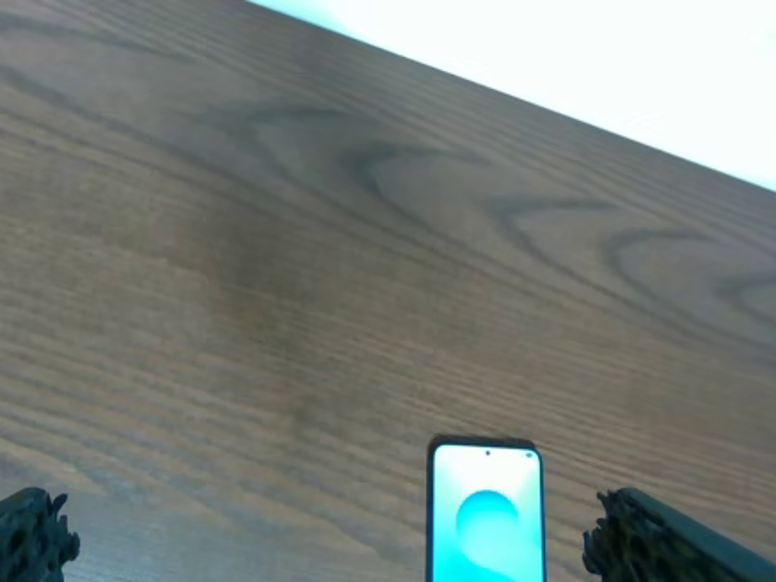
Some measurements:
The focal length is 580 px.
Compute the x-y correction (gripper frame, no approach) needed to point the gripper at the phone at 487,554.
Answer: Right by 10.1 cm / down by 21.1 cm.
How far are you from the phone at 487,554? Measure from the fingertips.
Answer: 29.6 cm.
